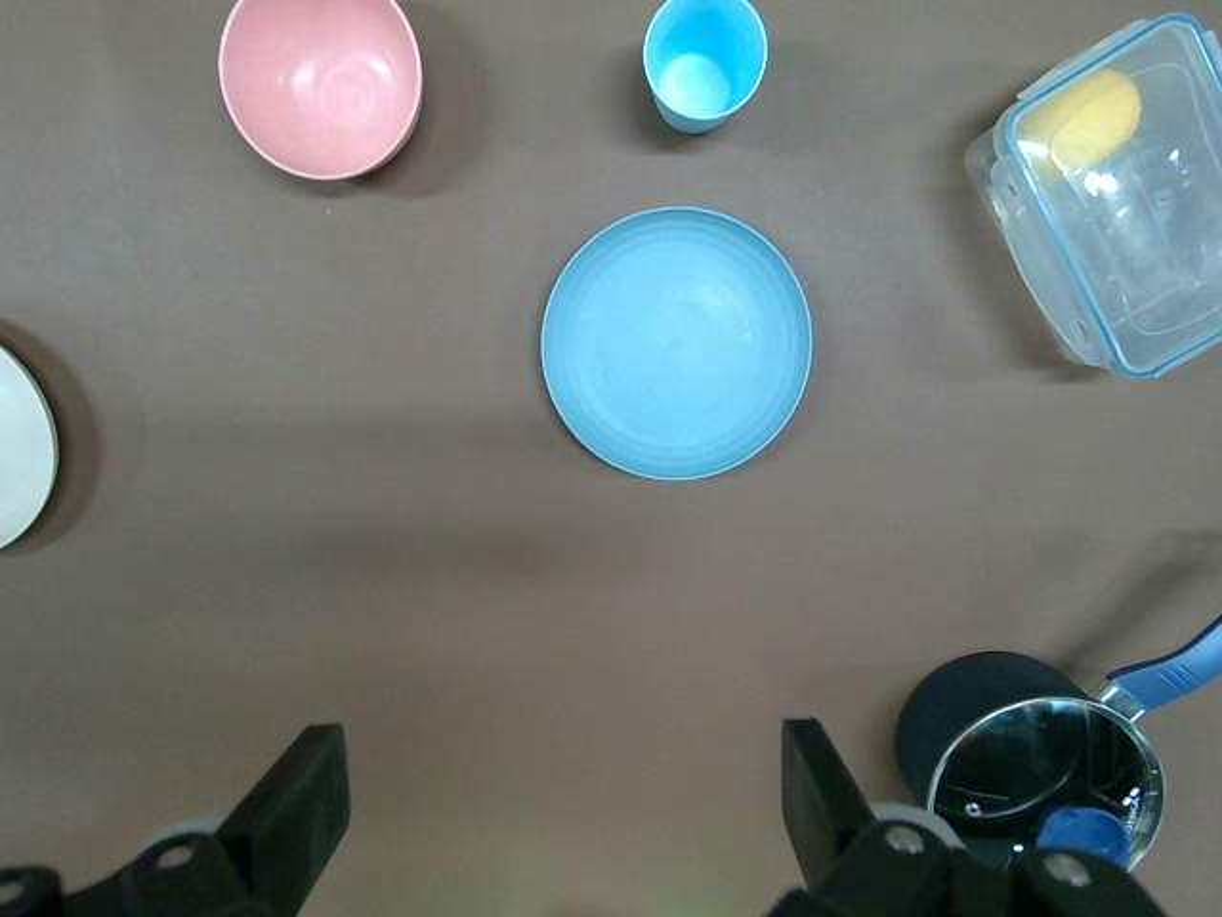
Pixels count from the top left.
(1) How far is the pink plate near x=319, y=75 to the blue plate near x=676, y=319?
[A] 15 cm
[B] 31 cm
Solution: B
(2) Can you tell whether the blue plate near x=676, y=319 is broader than 40 cm?
[A] No
[B] Yes
Solution: A
(3) I want to know how far the pink plate near x=319, y=75 is from the camera.
[A] 27 cm
[B] 52 cm
Solution: B
